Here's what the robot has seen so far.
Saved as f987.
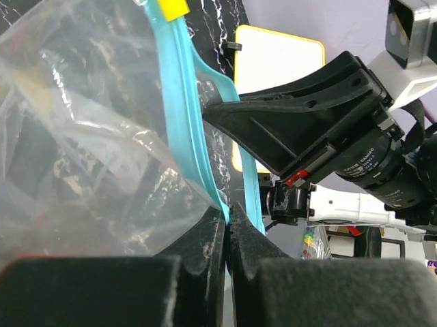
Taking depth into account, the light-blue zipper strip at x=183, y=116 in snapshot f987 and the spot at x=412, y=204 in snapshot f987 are 24.3cm apart.
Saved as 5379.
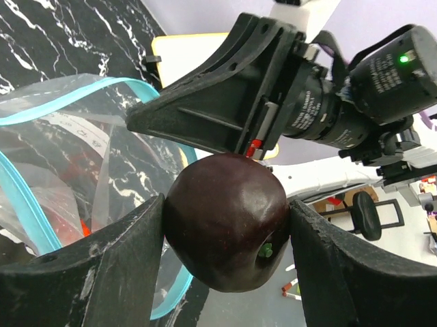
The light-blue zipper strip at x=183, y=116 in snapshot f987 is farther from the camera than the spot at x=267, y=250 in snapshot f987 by 5.8cm.
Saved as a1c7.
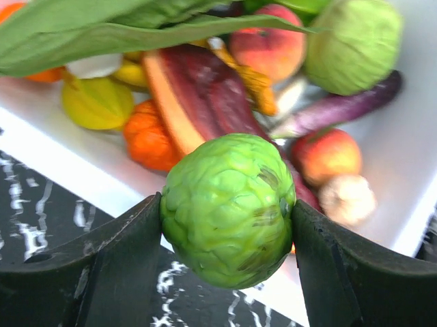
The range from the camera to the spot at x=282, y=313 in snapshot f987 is 3.0cm.
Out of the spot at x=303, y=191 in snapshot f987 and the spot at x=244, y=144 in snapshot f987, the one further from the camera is the spot at x=303, y=191 in snapshot f987.
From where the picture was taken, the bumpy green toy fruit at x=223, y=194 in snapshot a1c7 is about 11.6cm away.
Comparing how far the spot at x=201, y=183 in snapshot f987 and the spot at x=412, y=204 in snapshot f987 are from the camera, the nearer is the spot at x=201, y=183 in snapshot f987.
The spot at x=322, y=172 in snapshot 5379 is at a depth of 52.5cm.
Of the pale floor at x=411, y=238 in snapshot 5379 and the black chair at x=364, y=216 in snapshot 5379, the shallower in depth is the black chair.
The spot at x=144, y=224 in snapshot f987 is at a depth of 42.5cm.
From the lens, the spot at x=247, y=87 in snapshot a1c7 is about 27.6cm away.
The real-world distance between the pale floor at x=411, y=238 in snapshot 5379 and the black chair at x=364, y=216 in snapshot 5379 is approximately 98.5cm.
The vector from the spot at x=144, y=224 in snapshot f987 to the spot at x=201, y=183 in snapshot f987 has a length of 31.3cm.
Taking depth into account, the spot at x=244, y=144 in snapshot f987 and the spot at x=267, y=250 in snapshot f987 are 16.5cm apart.
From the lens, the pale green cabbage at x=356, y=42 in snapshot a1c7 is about 25.9cm away.
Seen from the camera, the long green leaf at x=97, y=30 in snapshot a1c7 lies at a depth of 20.7cm.
